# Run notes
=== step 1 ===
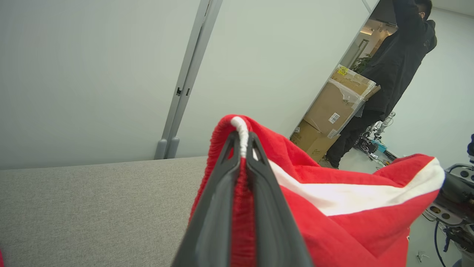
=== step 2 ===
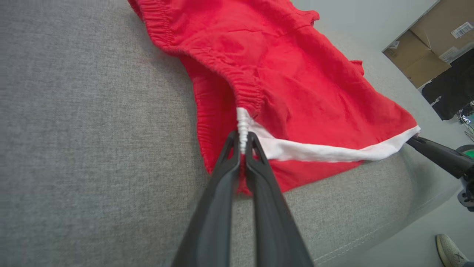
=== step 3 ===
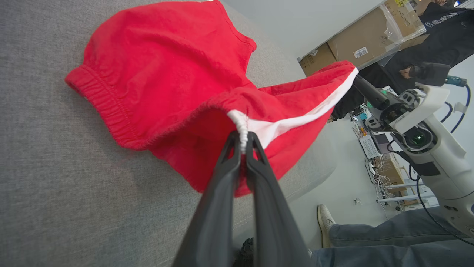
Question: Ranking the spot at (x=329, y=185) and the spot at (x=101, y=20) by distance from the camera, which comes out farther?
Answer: spot at (x=329, y=185)

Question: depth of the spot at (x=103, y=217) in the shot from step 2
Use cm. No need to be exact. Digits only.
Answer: 9

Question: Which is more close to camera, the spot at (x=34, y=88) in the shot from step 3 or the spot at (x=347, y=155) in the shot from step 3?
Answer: spot at (x=34, y=88) in the shot from step 3

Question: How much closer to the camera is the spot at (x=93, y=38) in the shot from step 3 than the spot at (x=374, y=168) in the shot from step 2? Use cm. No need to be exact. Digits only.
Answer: 5

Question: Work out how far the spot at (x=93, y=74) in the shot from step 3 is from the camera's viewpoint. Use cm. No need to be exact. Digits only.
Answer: 14

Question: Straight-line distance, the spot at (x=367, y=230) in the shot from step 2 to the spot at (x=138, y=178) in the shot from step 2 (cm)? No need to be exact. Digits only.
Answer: 19

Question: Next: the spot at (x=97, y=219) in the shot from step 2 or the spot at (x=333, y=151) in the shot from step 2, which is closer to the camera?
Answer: spot at (x=97, y=219) in the shot from step 2

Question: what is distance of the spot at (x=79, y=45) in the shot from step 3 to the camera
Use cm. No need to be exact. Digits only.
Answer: 15

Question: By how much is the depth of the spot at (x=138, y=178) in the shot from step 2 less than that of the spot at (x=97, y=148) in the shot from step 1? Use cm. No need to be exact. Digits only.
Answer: 53

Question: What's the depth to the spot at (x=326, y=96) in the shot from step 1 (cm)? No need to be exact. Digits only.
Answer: 121

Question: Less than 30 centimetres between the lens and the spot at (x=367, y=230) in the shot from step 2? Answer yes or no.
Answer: yes

